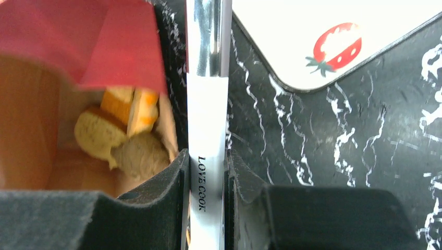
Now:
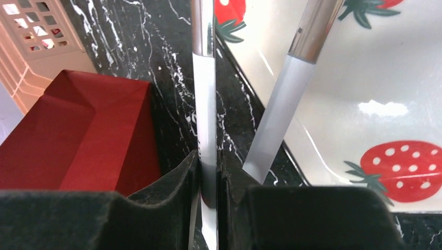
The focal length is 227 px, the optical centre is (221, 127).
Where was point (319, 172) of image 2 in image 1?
[287, 71]
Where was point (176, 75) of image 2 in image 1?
[172, 33]
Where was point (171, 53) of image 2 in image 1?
[170, 15]
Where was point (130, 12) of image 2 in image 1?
out of view
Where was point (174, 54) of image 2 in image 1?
[172, 15]
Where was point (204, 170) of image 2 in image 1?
moved
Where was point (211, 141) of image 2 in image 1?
moved
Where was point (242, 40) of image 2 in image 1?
out of view
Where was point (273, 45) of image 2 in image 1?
out of view
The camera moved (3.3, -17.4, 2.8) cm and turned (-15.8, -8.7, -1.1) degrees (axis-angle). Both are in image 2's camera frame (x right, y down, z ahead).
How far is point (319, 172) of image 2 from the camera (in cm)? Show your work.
Same point in image 1: (287, 71)
Lens distortion: small
Corrected for the turn = (287, 71) rotated by (15.8, 8.7, 1.1) degrees = (339, -7)
Shift in y = -7 - 172 = -179 px
Pixels from centre = -7 - 127 = -134 px
Depth = (focal length · move down - pixels from centre · move ahead) / shift = (227 · (-17.4) - (-134) · 2.8) / (-179) = (-3949.8 - (-375.2)) / (-179) = -3574.6 / (-179) = 20.0 cm
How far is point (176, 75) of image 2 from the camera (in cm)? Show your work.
Same point in image 1: (172, 33)
Lens distortion: small
Corrected for the turn = (172, 33) rotated by (15.8, 8.7, 1.1) degrees = (205, -50)
Shift in y = -50 - 75 = -125 px
Pixels from centre = -50 - 127 = -177 px
Depth = (focal length · move down - pixels from centre · move ahead) / shift = (227 · (-17.4) - (-177) · 2.8) / (-125) = (-3949.8 - (-495.6)) / (-125) = -3454.2 / (-125) = 27.6 cm
